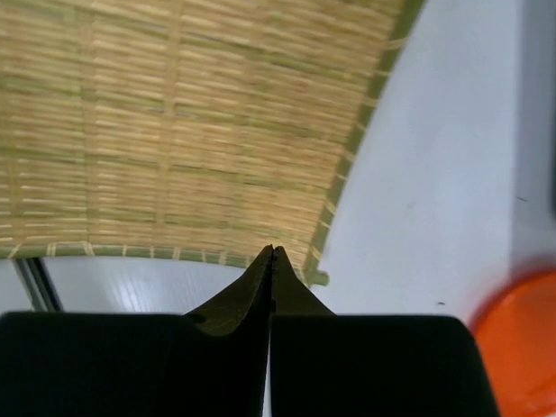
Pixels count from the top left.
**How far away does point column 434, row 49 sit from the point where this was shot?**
Point column 434, row 49 sits about 8.8 inches away.

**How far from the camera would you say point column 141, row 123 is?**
8.1 inches.

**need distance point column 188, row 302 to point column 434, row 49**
That's roughly 9.2 inches.

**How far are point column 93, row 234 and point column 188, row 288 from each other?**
That's roughly 2.7 inches.

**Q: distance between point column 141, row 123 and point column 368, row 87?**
Just about 5.5 inches.

